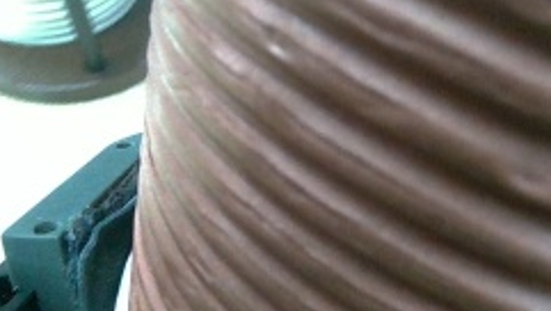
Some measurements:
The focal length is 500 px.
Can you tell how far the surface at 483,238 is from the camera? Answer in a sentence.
From where the picture was taken, the surface at 483,238 is about 39 millimetres away.
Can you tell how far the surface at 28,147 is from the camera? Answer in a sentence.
From where the picture was taken, the surface at 28,147 is about 205 millimetres away.
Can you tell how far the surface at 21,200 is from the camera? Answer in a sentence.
From where the picture was taken, the surface at 21,200 is about 196 millimetres away.
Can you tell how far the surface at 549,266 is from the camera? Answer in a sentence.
From where the picture was taken, the surface at 549,266 is about 38 millimetres away.
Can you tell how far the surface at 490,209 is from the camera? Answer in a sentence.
From where the picture was taken, the surface at 490,209 is about 38 millimetres away.
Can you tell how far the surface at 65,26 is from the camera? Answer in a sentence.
From where the picture was taken, the surface at 65,26 is about 200 millimetres away.
